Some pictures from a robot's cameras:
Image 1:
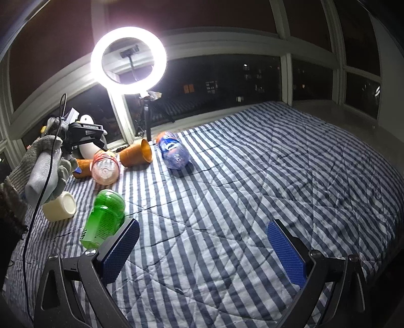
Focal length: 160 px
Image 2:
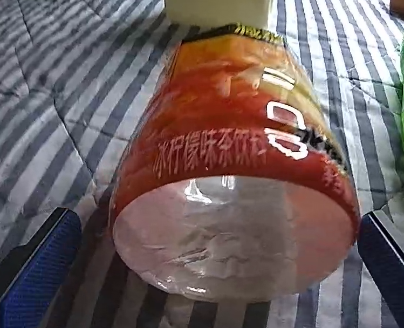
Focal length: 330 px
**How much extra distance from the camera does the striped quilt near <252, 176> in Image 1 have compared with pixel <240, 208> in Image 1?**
Approximately 56 millimeters.

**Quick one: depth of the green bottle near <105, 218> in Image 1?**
225 millimeters.

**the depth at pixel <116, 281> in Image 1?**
Roughly 177 millimeters.

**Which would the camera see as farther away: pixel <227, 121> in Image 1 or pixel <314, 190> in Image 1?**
I think pixel <227, 121> in Image 1.

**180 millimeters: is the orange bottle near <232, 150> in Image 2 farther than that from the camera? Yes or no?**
no

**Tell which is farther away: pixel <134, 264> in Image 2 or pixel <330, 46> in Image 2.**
Pixel <330, 46> in Image 2 is further away.

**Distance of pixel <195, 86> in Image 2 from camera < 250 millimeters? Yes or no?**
yes

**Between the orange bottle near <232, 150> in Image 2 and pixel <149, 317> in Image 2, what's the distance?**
I'd say 90 millimeters.

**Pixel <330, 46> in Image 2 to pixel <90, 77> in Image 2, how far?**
Just about 224 millimeters.

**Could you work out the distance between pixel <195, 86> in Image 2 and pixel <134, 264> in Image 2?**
About 65 millimeters.

